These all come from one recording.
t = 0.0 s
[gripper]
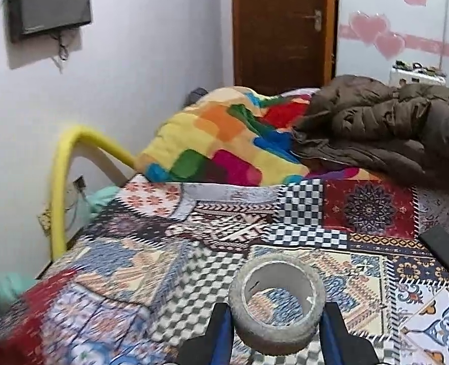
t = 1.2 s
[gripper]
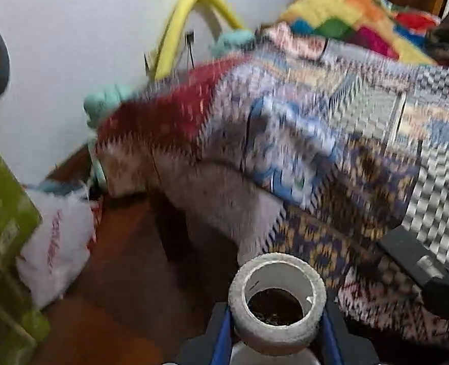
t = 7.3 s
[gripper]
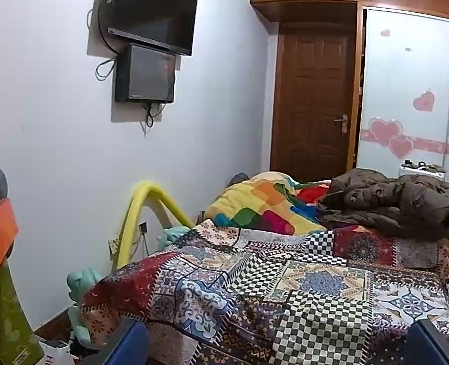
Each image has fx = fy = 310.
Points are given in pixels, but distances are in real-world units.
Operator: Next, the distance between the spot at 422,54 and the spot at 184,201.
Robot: 228 centimeters
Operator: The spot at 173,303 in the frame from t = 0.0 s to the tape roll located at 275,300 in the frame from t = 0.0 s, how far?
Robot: 16 centimeters
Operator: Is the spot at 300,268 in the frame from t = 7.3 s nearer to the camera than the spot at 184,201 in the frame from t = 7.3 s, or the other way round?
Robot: the spot at 300,268 in the frame from t = 7.3 s
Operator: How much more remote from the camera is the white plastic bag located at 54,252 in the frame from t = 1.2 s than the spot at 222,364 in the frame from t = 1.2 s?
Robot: 64 centimeters
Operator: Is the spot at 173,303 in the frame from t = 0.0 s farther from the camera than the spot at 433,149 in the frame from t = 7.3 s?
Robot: no
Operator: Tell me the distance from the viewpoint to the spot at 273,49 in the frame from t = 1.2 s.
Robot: 73 centimeters
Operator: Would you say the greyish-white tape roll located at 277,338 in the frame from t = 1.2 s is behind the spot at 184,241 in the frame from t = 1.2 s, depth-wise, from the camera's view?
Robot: no
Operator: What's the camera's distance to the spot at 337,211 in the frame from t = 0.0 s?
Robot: 64 centimeters
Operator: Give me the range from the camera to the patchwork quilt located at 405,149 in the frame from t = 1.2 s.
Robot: 41 centimeters
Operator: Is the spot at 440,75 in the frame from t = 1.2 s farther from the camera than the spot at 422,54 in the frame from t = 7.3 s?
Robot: no
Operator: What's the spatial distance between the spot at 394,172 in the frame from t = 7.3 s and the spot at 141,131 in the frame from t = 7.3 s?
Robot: 202 centimeters
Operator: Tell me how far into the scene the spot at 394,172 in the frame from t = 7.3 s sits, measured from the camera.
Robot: 238 centimeters
